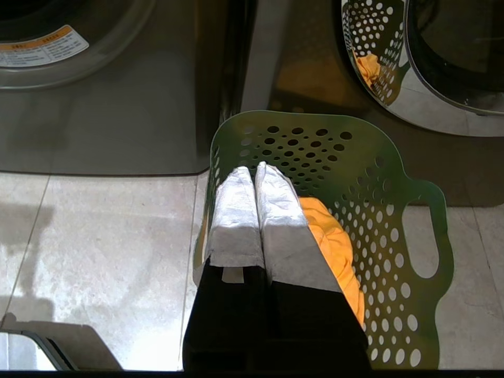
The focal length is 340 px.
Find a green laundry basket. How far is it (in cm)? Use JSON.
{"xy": [330, 151], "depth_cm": 58.3}
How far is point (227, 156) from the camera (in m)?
0.56
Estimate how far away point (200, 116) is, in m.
0.62
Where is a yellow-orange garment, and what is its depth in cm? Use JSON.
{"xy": [332, 239], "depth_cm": 55.8}
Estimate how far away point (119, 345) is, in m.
0.63
